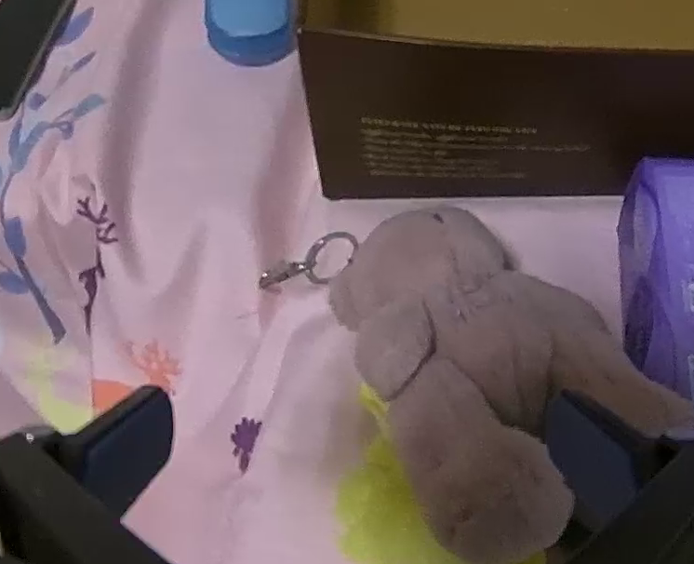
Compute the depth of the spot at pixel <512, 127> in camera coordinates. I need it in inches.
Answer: It's roughly 11.2 inches from the lens.
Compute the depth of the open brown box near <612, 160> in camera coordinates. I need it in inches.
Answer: It's roughly 11.9 inches from the lens.
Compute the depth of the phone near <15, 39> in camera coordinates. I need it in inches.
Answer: It's roughly 18.4 inches from the lens.
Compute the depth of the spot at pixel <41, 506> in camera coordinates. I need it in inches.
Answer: It's roughly 3.0 inches from the lens.
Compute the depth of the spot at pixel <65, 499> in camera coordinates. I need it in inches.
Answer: It's roughly 3.1 inches from the lens.
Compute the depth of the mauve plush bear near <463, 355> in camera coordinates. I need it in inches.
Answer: It's roughly 8.9 inches from the lens.
